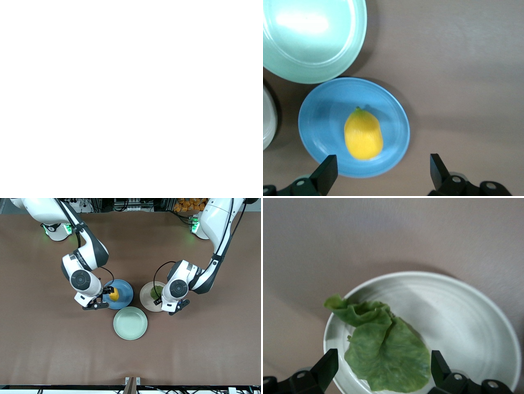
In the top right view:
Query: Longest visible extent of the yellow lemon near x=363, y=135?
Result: 86mm
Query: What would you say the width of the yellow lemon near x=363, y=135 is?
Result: 56mm
